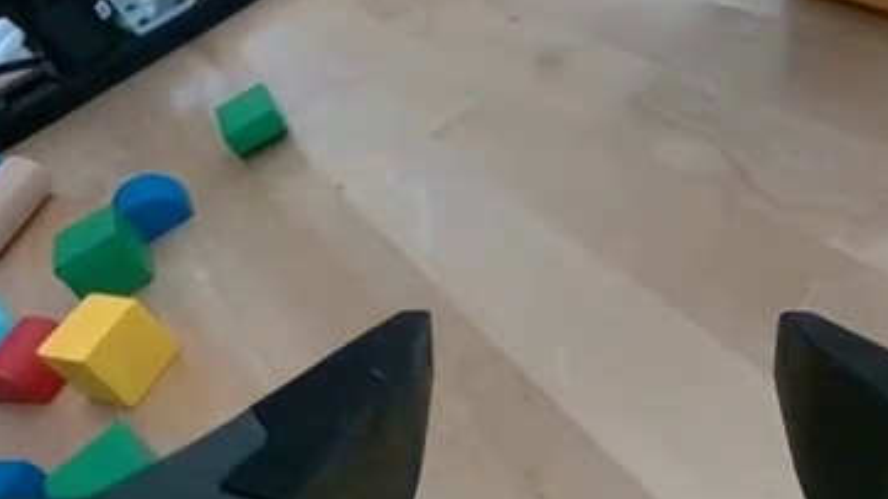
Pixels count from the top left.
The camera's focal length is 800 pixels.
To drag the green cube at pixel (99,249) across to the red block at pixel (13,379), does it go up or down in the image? Down
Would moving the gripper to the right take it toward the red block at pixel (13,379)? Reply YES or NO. NO
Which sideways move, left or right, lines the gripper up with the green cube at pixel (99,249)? Left
